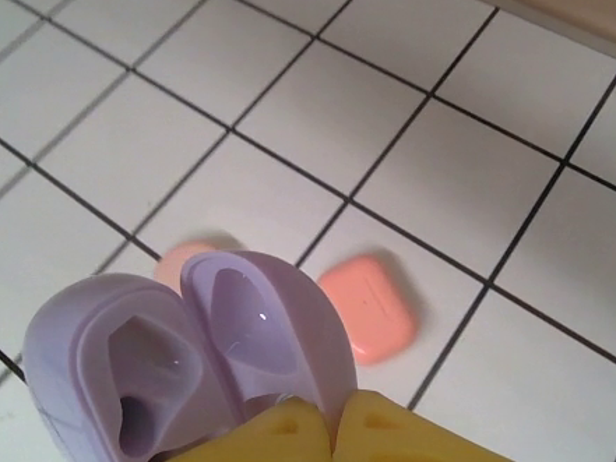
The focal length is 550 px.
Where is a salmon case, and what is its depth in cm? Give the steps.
Position in the image: (366, 304)
Endpoints: (347, 258), (395, 354)
Span in pixels = √((395 − 347)² + (354 − 258)²) = 107 px
Physical span ≈ 5.9 cm
Depth = focal length × physical span / span in pixels = 550 × 5.9 / 107 = 30.3 cm
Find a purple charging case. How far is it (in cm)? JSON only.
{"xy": [155, 373], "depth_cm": 8.2}
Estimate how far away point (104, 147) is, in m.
0.384
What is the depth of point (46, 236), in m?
0.356
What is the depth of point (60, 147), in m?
0.387
